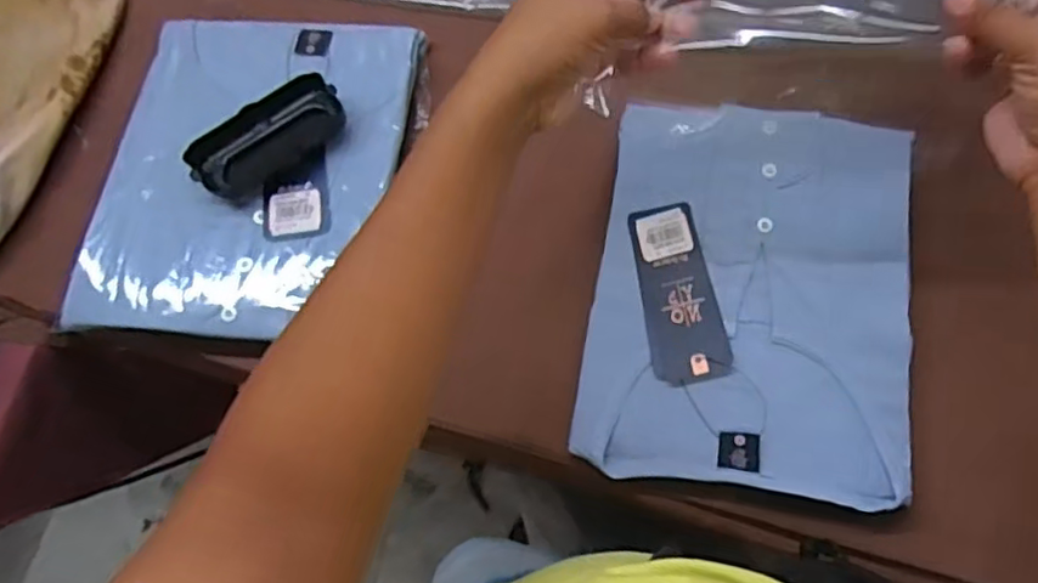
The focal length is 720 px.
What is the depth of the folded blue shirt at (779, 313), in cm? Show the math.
Edge pixels: (740, 106), (740, 485)
Actual span ≈ 26.2 cm
Span in the image = 485 - 106 = 379 px
Distance = focal length * actual span / span in the image = 720 * 26.2 / 379 = 49.8 cm
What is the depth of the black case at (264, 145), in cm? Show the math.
Edge pixels: (194, 181), (334, 88)
Actual span ≈ 12.5 cm
Span in the image = sqrt((334 - 194)^2 + (181 - 88)^2) = 168 px
Distance = focal length * actual span / span in the image = 720 * 12.5 / 168 = 53.6 cm
